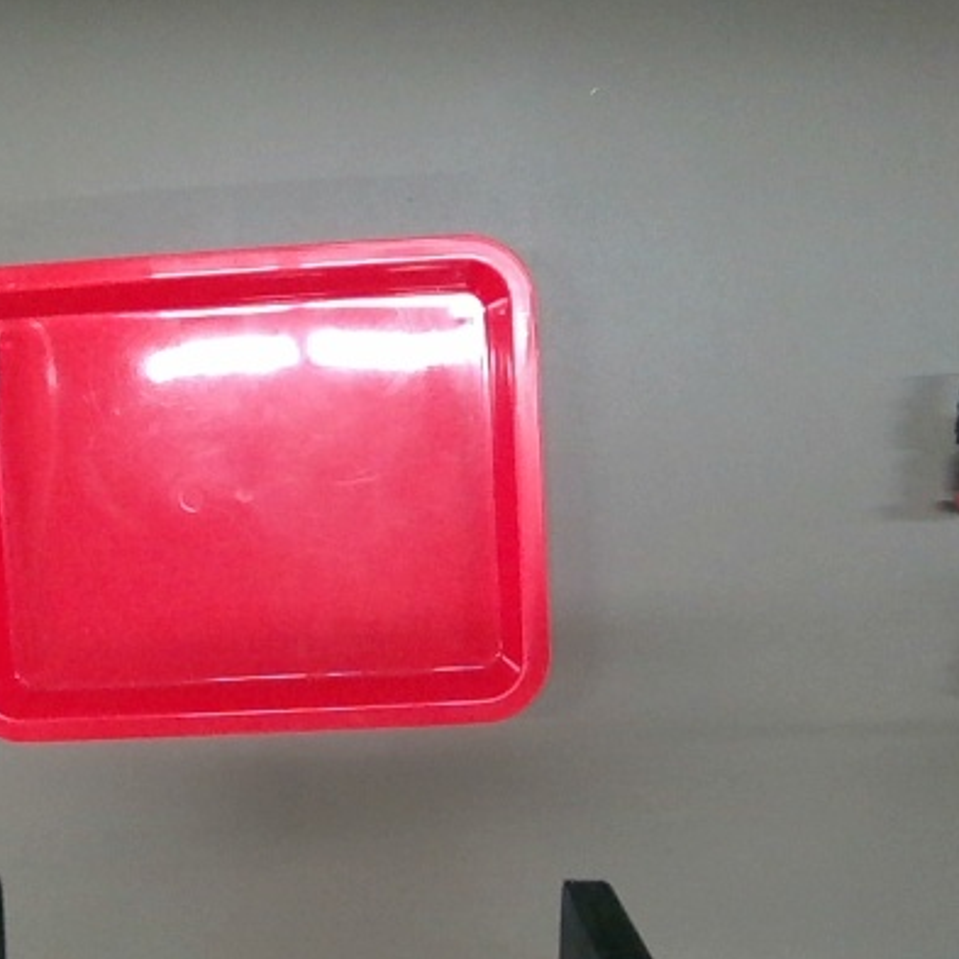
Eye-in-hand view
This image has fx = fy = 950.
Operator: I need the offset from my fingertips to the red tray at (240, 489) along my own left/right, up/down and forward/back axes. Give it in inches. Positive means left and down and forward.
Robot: 2.0, -2.3, 15.2
